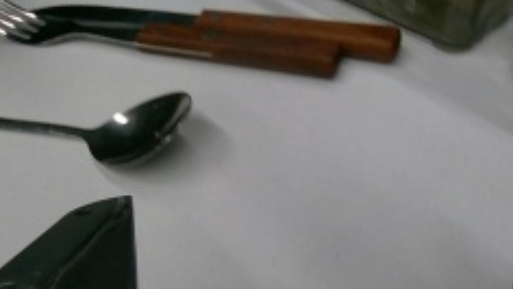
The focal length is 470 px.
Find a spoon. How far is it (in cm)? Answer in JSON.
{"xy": [138, 129], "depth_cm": 17.7}
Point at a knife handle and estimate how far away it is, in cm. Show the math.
Location: (366, 40)
Opposite edges: (201, 17), (399, 45)
Apparent size = √((399 − 201)² + (45 − 17)²) = 200 px
True size ≈ 9.4 cm
Distance = focal length × true size / apparent size = 470 × 9.4 / 200 = 22.1 cm
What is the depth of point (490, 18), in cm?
20.8
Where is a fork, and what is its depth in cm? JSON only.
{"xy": [303, 46], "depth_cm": 20.6}
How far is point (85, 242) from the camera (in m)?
0.071
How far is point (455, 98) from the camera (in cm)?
19.0
